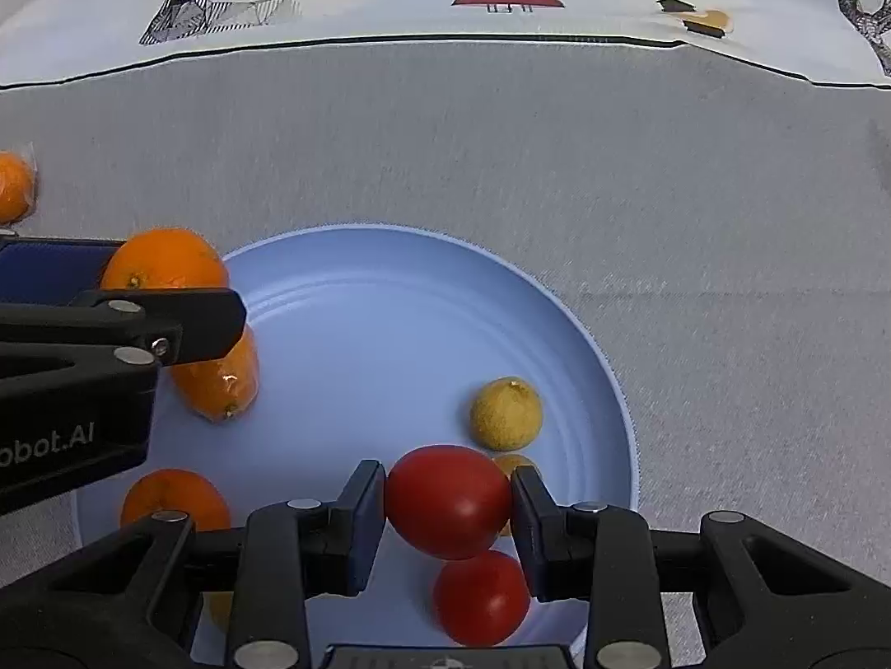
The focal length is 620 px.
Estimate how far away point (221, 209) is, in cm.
29.2
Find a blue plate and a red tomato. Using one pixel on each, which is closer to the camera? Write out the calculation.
Blue plate: at (379, 326), depth ≈ 24.8 cm
Red tomato: at (447, 497), depth ≈ 13.0 cm
Compare the depths: 13.0 < 24.8
Answer: red tomato
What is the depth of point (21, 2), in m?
0.408
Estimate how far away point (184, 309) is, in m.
0.138
